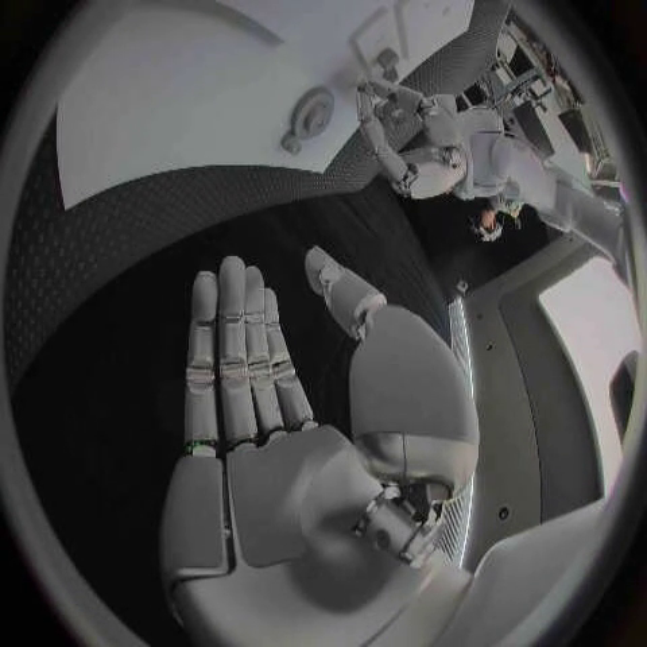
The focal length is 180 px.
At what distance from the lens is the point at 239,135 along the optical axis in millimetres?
128

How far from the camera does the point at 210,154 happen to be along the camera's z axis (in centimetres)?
12.1

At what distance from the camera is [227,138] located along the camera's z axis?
120 millimetres

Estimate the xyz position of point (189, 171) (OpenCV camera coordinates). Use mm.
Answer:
(-122, -112, 122)

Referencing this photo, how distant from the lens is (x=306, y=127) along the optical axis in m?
0.162

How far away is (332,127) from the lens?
21.3cm

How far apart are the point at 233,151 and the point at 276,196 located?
15.3 cm

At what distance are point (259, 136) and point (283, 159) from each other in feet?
0.222

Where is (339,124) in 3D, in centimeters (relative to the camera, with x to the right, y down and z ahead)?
(2.8, -24.1, 21.7)

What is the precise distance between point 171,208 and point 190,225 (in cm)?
4.4

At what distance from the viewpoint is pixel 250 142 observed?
0.473ft

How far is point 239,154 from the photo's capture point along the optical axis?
148 mm

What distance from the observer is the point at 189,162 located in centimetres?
10.9

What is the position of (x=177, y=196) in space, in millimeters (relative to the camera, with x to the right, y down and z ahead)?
(-141, -99, 131)

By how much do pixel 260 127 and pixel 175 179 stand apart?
9.1 centimetres

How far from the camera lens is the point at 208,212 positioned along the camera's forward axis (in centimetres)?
18.7

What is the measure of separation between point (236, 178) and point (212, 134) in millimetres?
77
